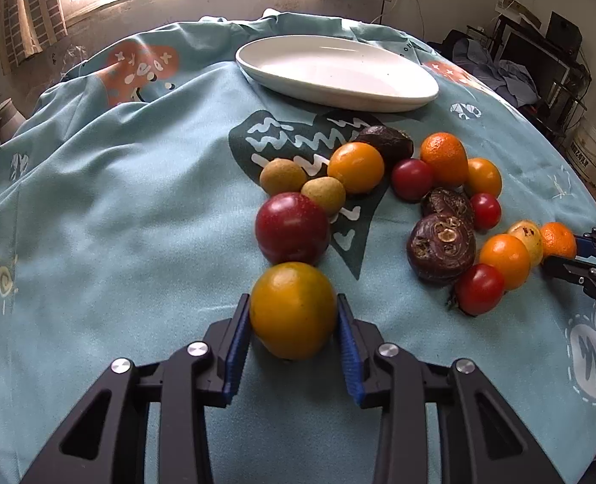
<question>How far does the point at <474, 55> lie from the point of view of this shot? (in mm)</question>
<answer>Somewhere near 768 mm.</answer>
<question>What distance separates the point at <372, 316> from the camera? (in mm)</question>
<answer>Roughly 130 mm from the viewpoint.</answer>
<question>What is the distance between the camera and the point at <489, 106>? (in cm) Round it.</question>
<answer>30 cm.</answer>
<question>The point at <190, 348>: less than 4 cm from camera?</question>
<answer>no</answer>
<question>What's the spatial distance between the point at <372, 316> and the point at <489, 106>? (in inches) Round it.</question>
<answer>I get 17 in.</answer>
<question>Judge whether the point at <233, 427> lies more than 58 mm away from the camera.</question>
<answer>yes</answer>
